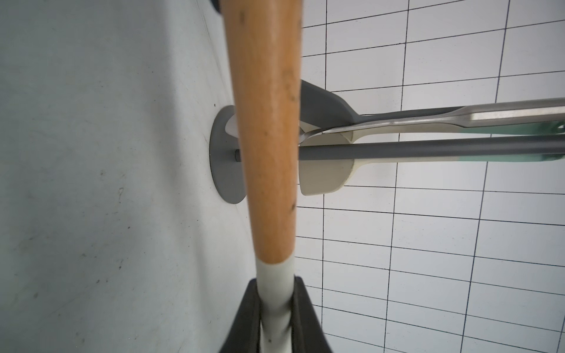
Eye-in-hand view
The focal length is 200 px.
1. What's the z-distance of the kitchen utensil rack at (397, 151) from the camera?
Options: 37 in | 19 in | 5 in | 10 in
10 in
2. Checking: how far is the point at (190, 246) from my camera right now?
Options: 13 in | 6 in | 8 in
8 in
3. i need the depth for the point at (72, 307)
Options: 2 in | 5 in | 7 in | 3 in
5 in
